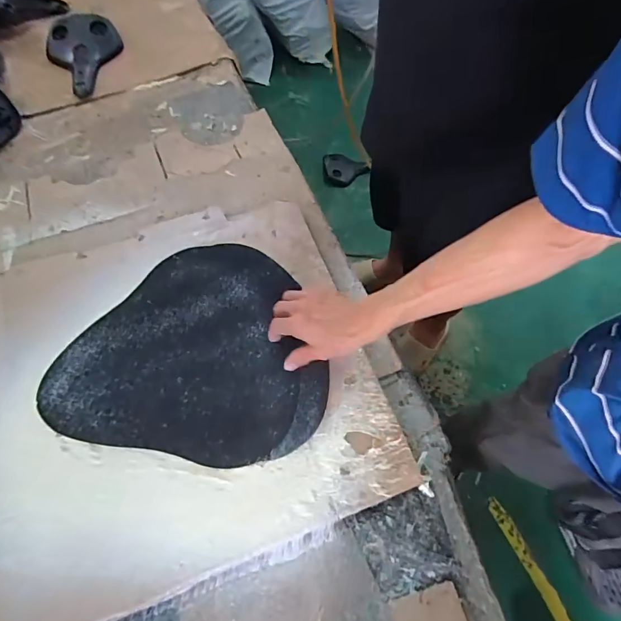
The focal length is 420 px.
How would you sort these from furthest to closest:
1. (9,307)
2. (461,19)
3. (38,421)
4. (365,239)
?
1. (365,239)
2. (9,307)
3. (38,421)
4. (461,19)

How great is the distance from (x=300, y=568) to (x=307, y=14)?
7.358 ft

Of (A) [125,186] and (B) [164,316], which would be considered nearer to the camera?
(B) [164,316]

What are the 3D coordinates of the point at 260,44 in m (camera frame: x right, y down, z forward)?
(-0.252, -1.339, 2.100)

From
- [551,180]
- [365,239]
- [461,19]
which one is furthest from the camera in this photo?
[365,239]

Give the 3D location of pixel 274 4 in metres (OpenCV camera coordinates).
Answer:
(-0.169, -1.434, 1.950)

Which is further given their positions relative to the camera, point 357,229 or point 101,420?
point 357,229

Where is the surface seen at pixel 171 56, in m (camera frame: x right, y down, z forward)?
(-0.394, -0.723, 1.184)

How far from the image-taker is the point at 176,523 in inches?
20.06

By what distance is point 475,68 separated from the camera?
498 mm

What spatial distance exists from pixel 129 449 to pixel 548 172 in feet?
1.829

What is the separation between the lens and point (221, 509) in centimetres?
51.3

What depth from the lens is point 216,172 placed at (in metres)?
0.783

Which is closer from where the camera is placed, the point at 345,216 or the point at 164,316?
the point at 164,316

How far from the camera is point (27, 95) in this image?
1.001 m

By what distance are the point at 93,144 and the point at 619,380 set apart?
995 mm

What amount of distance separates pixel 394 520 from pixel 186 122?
851 millimetres

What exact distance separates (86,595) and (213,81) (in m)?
1.011

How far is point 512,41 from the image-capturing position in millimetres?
456

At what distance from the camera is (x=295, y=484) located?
52.9 cm

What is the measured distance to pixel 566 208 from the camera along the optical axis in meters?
0.323

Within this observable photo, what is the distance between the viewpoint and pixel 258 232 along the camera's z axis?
2.312 feet

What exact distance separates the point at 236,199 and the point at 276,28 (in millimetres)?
1750
